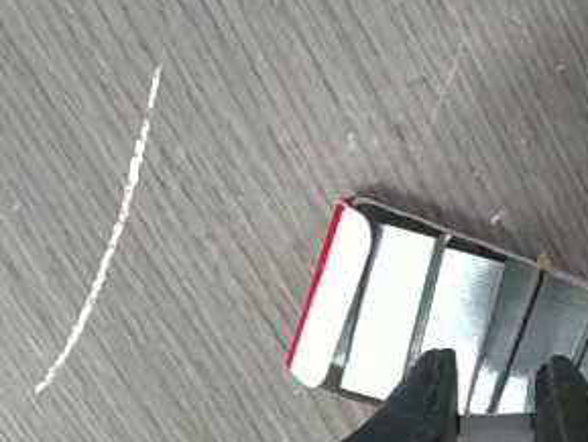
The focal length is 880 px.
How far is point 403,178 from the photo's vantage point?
0.177 m

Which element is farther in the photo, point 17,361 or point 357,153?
point 17,361

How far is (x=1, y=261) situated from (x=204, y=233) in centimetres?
4.7

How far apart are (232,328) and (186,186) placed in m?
0.032

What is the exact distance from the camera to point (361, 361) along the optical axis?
0.179 meters

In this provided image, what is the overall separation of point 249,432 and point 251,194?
54 mm

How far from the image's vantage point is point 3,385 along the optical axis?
0.714 feet

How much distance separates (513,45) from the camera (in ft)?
0.540

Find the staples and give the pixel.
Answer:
[493, 440]

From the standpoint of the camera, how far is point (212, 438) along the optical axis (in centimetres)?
20.4

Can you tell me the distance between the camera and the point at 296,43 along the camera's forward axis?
0.585 feet

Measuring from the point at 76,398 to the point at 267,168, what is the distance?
7.1cm

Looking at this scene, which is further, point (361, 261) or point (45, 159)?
point (45, 159)

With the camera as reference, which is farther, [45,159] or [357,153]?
[45,159]

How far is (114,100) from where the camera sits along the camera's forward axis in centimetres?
19.3

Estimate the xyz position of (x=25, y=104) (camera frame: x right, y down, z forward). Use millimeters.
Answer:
(-53, -23, 199)

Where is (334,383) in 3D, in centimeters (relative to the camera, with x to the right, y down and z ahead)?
(0.9, 3.3, 18.0)

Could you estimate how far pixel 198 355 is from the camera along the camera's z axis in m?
0.200
